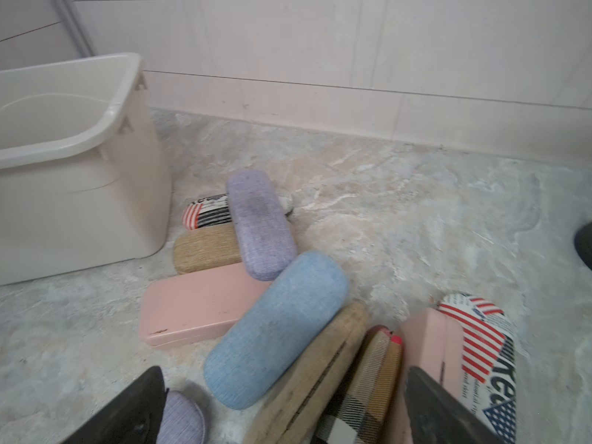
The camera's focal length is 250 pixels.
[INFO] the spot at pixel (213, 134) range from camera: 54.9 cm
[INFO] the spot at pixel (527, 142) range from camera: 46.6 cm
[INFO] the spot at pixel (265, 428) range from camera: 17.4 cm
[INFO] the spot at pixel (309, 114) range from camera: 54.4 cm
